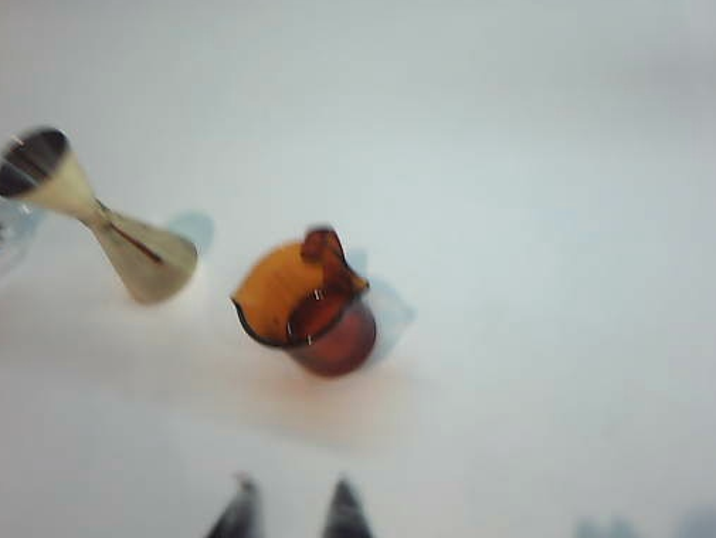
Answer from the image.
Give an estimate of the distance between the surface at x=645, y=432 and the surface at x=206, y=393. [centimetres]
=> 23.4 cm
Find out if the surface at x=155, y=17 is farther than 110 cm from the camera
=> No
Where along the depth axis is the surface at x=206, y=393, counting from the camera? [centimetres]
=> 37.9 cm
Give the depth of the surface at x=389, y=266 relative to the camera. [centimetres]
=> 38.6 cm
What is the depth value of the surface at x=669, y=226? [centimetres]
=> 34.6 cm
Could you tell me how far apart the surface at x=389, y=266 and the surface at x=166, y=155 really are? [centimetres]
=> 21.7 cm
